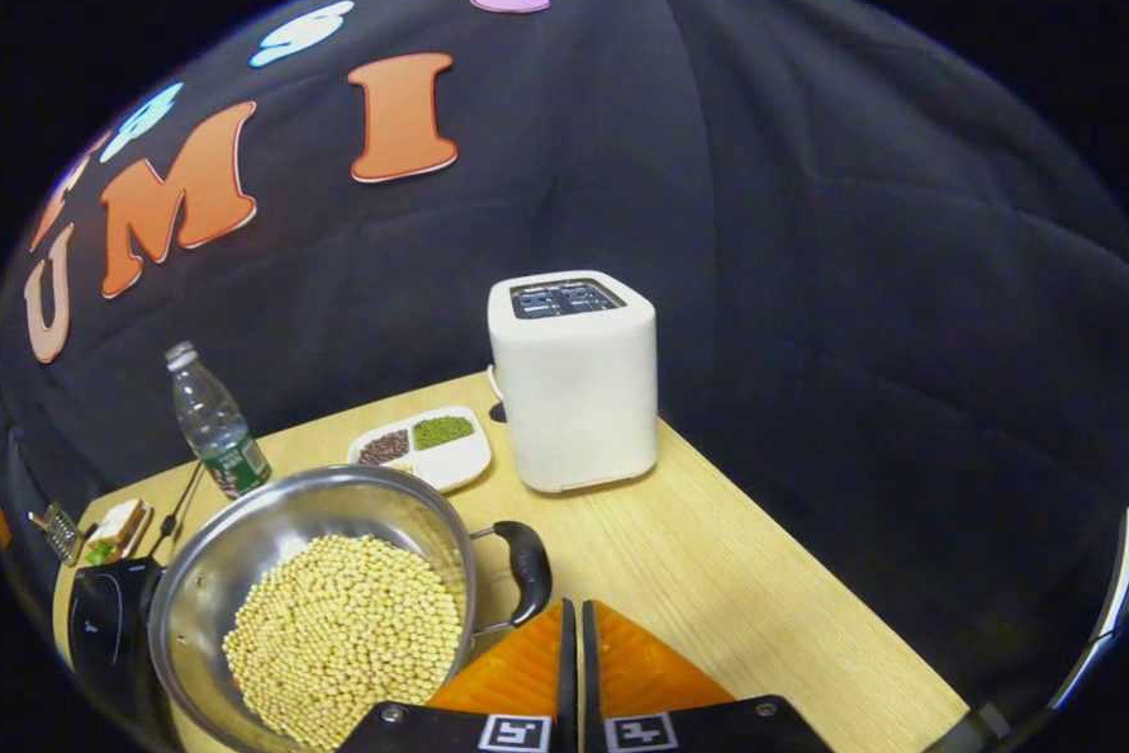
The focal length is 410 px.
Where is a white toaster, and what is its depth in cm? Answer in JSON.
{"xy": [568, 320], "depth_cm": 27.0}
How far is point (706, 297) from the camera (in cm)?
73.9
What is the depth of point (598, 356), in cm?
27.0
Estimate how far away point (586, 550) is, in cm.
28.3
